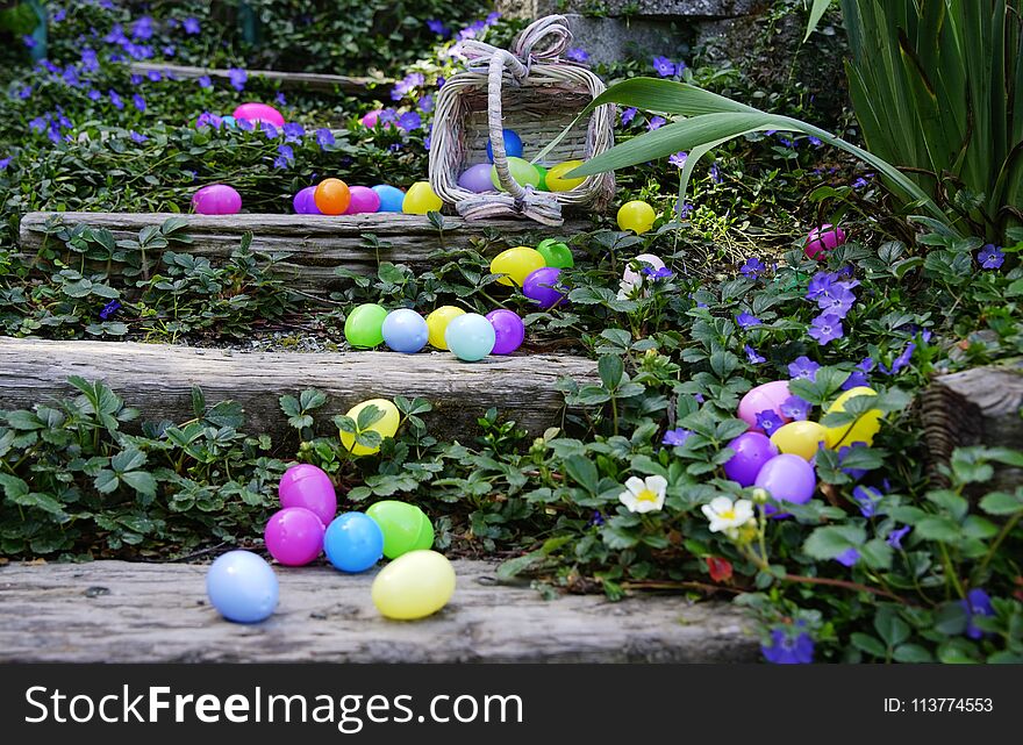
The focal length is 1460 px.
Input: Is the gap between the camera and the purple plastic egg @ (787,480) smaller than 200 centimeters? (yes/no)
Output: Yes.
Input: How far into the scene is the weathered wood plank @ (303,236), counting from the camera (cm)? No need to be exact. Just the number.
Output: 140
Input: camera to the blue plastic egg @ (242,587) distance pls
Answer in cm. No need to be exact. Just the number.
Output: 95
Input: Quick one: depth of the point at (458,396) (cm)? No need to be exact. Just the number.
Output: 118
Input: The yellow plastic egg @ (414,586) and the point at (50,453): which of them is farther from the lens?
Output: point at (50,453)
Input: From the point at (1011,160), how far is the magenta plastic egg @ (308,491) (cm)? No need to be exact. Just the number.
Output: 60
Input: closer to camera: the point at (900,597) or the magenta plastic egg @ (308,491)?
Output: point at (900,597)
